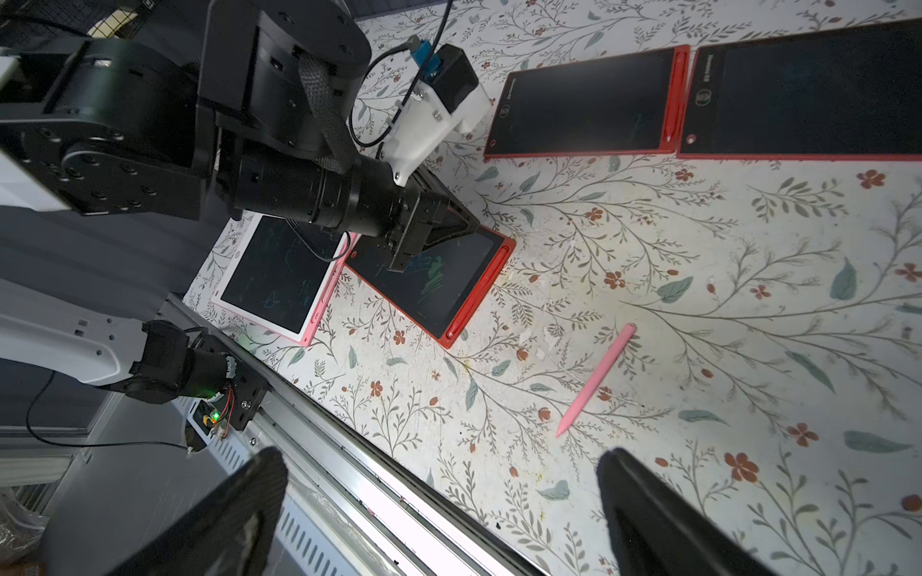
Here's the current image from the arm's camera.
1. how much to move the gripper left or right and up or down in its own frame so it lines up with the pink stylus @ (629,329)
Right: 169 millimeters; down: 83 millimeters
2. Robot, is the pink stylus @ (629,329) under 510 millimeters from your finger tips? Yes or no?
Yes
